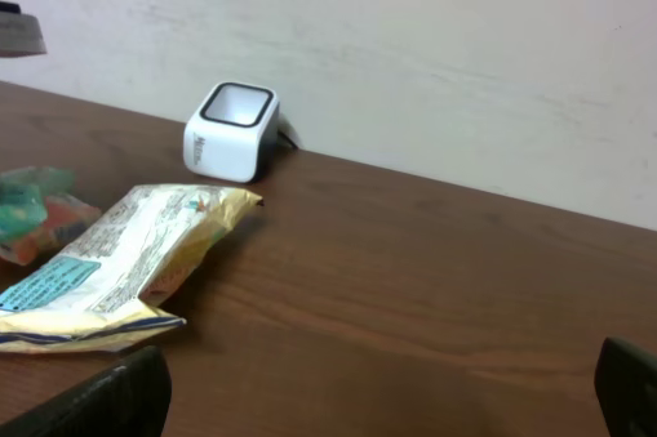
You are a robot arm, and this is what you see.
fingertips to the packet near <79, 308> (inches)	9.1
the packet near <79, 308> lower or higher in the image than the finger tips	higher
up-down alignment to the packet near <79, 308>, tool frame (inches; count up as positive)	-2.9
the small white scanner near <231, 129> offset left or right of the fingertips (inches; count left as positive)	6.7
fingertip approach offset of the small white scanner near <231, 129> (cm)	41.5
